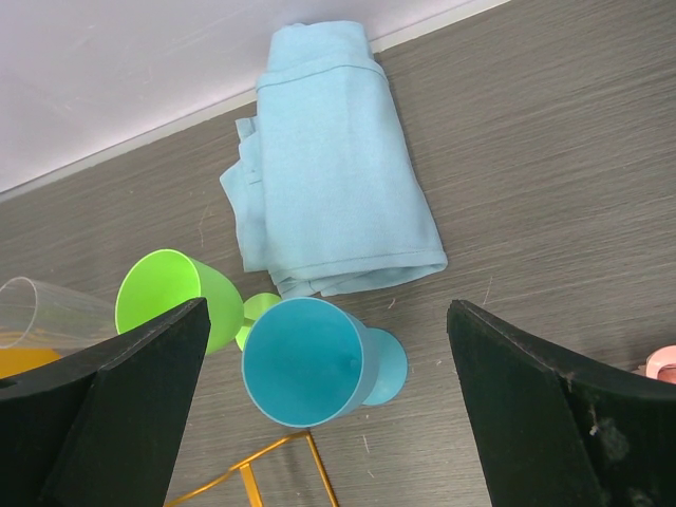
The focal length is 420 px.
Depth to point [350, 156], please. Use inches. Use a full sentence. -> The z-distance from the camera to point [350, 156] is 16.4 inches.
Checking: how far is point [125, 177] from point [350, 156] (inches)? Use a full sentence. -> The direct distance between point [125, 177] and point [350, 156] works out to 14.9 inches.
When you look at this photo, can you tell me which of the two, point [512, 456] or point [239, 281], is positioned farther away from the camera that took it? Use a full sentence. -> Of point [512, 456] and point [239, 281], the one sitting further away is point [239, 281].
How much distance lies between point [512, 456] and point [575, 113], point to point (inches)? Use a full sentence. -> The distance of point [512, 456] from point [575, 113] is about 16.2 inches.
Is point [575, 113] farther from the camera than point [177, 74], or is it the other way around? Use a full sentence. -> Of the pair point [575, 113] and point [177, 74], the one farther out is point [177, 74].
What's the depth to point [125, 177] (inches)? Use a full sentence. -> The range from the camera to point [125, 177] is 24.1 inches.
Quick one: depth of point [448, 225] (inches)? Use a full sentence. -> The distance from the camera to point [448, 225] is 16.6 inches.
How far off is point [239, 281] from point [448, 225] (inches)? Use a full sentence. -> Point [239, 281] lies at a distance from point [448, 225] of about 9.7 inches.
